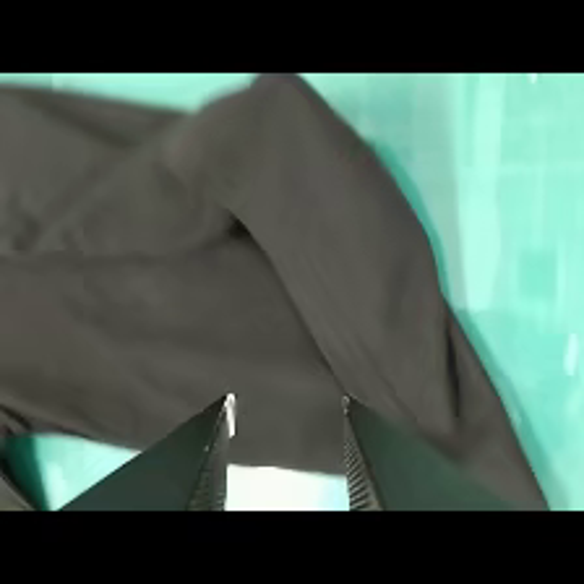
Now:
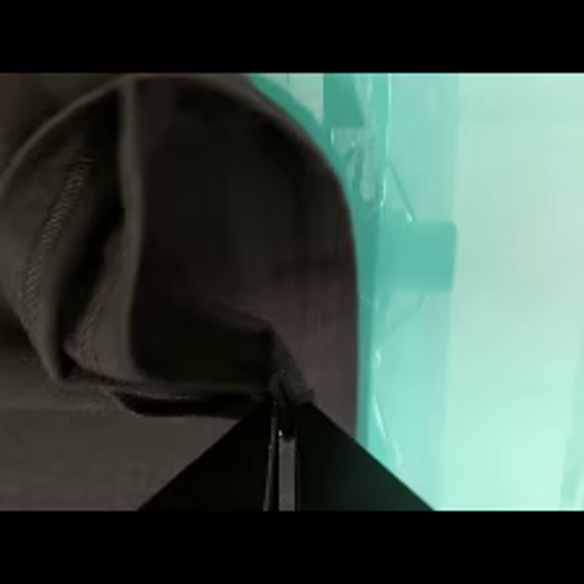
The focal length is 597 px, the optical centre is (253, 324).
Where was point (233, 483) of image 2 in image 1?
on the gripper
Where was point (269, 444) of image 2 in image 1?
on the gripper
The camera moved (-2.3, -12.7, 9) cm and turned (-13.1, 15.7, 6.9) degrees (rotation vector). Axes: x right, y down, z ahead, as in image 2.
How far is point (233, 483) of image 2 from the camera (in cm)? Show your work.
Same point in image 1: it moves with the camera, so can't triangulate
Depth ≈ 11.3 cm
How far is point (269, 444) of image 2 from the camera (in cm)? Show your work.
Same point in image 1: it moves with the camera, so can't triangulate
Depth ≈ 13.3 cm
